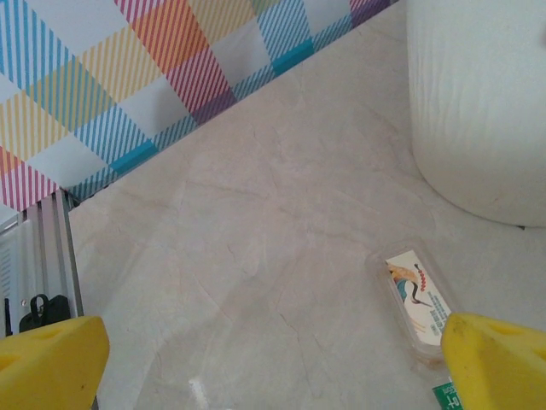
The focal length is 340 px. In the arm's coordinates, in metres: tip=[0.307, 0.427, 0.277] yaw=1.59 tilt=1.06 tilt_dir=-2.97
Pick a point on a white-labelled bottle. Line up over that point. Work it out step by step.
White-labelled bottle: at (416, 296)
Going straight down, the gripper lands at: (349, 396)
Offset right in the picture ≈ 0.067 m
Offset up in the picture ≈ 0.066 m
Picture right, in the arm's axes = (cos(yaw), sin(yaw)) = (cos(1.59), sin(1.59)) = (-0.019, 1.000)
Picture up, in the arm's axes = (-sin(yaw), cos(yaw)) = (-1.000, -0.019)
Move = offset right × picture right + offset up × picture up = 0.067 × (-0.019, 1.000) + 0.066 × (-1.000, -0.019) = (-0.067, 0.066) m
Target = tip + move = (0.307, 0.427) + (-0.067, 0.066) = (0.240, 0.493) m
Distance to move = √((-0.067)² + 0.066²) = 0.094 m
Lined up to begin with (within 0.02 m)? 0.094 ≥ 0.02, so no
